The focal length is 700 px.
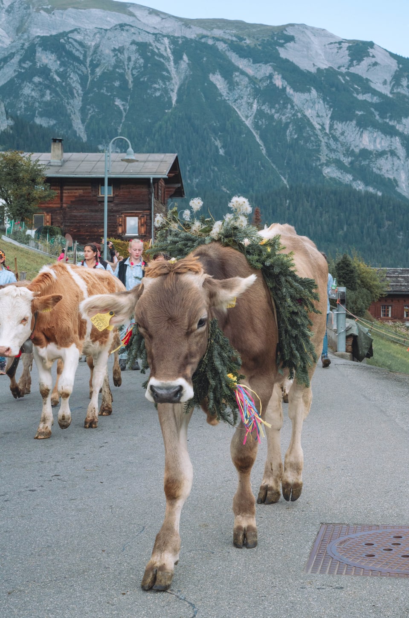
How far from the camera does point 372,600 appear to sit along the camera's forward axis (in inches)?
137

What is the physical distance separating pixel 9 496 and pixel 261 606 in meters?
2.67

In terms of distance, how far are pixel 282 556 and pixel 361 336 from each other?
14954 millimetres

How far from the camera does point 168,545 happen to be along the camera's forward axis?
3.85 meters

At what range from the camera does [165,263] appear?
13.6 ft

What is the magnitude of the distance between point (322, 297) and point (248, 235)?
1.93 metres

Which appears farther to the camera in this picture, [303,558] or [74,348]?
[74,348]

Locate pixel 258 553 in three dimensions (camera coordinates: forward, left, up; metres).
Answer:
(4.19, -0.32, -1.45)

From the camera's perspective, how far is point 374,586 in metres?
3.67

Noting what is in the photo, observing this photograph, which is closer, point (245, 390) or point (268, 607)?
point (268, 607)

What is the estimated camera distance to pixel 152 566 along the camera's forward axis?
148 inches

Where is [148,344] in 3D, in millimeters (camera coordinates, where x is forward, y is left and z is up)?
(3914, 310, -194)

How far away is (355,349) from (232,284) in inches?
589

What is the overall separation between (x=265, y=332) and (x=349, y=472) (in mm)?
2002

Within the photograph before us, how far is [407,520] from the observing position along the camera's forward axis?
4.69 m

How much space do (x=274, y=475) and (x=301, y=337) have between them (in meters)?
1.12

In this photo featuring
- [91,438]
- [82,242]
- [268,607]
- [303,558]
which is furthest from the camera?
[82,242]

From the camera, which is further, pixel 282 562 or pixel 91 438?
pixel 91 438

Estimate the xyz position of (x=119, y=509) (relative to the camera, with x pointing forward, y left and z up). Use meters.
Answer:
(5.06, 0.61, -1.44)

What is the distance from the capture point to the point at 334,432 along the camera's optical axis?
779 cm

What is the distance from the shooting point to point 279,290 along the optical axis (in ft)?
16.1

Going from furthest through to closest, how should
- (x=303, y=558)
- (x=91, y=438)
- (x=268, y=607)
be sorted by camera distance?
(x=91, y=438)
(x=303, y=558)
(x=268, y=607)

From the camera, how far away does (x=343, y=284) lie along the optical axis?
62.4 meters
